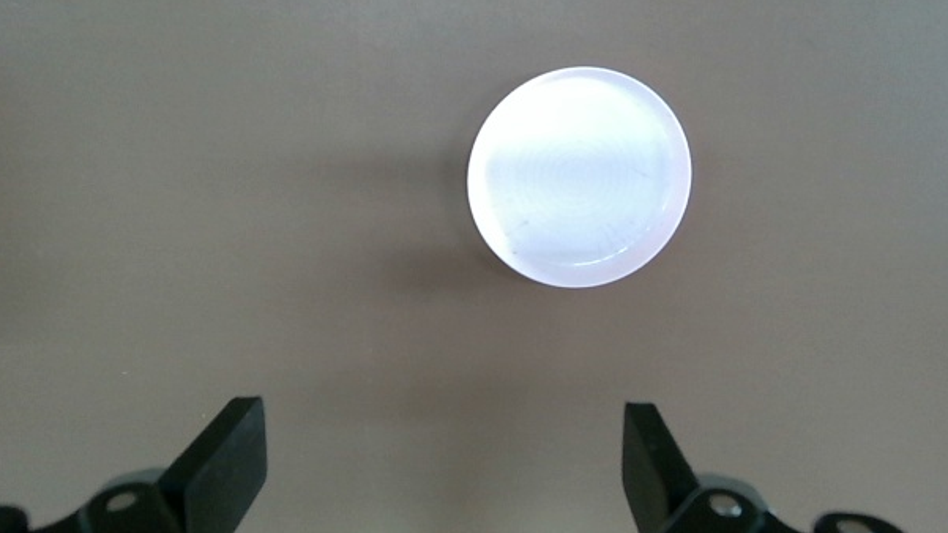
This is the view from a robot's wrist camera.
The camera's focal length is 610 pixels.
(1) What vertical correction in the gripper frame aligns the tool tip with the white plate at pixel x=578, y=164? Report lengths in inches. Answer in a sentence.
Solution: The up/down move of the end effector in its own frame that lines it up with the white plate at pixel x=578, y=164 is 1.7 in up.
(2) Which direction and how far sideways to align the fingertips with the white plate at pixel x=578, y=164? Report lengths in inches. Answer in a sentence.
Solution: The side-to-side move that centers the gripper on the white plate at pixel x=578, y=164 is 3.4 in right.
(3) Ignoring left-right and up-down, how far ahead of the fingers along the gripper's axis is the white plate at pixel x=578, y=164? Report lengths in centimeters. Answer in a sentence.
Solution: Along the gripper's pointing direction, the white plate at pixel x=578, y=164 lies ahead of the fingertips by 35.2 cm.
